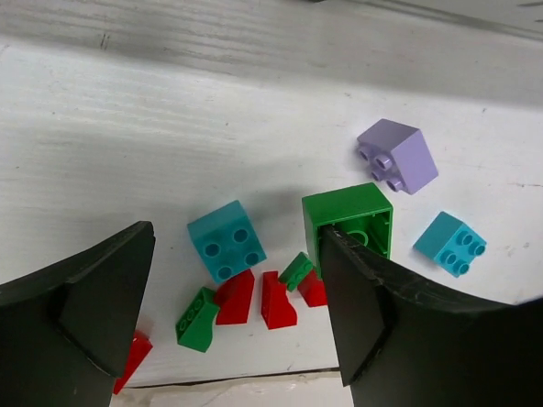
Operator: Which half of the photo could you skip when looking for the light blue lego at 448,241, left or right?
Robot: Left.
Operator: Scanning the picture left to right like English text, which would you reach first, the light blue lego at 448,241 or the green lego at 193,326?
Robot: The green lego.
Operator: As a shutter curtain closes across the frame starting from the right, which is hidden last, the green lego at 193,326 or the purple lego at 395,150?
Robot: The green lego.
